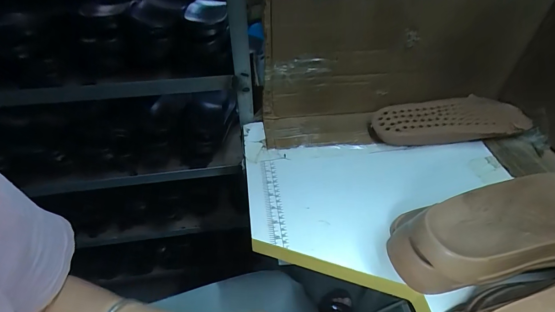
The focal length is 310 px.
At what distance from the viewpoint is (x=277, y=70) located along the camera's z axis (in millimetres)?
564

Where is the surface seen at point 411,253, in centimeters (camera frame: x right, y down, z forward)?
(14.7, 10.7, 33.7)

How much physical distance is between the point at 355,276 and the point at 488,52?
51.9 cm

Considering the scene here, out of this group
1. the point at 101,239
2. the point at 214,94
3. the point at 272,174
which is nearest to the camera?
the point at 272,174

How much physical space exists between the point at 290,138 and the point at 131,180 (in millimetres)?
370

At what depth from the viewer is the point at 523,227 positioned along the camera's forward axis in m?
0.327

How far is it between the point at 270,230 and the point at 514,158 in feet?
1.501

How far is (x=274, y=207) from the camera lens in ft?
1.536

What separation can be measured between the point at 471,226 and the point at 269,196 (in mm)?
269

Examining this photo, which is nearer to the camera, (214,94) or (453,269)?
(453,269)

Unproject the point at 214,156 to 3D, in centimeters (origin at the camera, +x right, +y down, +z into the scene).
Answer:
(-14.7, 0.2, 71.2)

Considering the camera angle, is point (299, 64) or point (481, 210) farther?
point (299, 64)

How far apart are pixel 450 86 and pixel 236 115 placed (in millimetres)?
492

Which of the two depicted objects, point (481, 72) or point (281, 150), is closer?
point (281, 150)

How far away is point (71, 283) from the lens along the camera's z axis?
0.339m

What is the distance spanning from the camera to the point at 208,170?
68.2 cm

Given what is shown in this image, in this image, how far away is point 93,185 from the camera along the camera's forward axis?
674mm

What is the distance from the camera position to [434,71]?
2.058 ft

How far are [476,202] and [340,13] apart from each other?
1.417ft

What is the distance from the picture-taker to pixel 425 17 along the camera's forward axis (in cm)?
55.4

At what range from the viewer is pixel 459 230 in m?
0.325

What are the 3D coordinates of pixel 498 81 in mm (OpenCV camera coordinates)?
(448, -151, 619)

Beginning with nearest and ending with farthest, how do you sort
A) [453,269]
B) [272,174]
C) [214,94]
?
[453,269], [272,174], [214,94]
